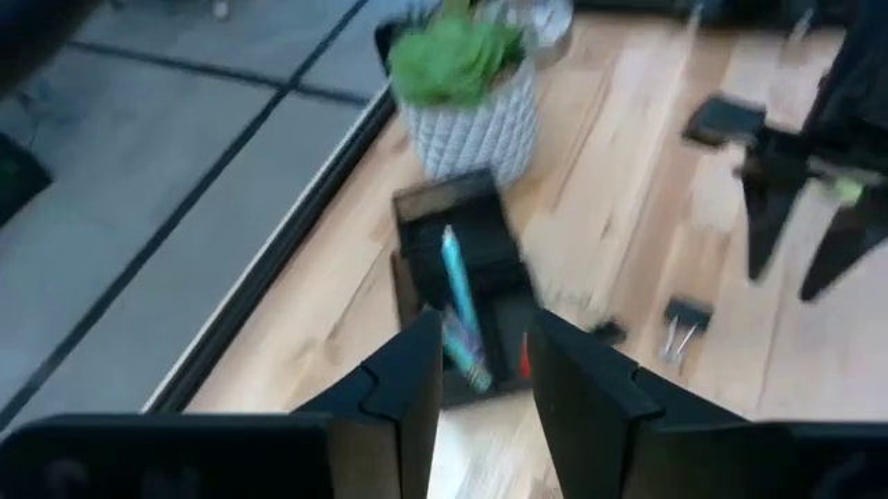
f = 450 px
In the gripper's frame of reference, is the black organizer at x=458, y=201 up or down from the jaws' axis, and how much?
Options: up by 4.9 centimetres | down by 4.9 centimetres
down by 4.9 centimetres
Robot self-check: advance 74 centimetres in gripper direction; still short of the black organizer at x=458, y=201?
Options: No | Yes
No
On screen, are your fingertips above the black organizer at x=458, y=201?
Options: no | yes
no
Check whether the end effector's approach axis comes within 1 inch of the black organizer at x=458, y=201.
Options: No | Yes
No
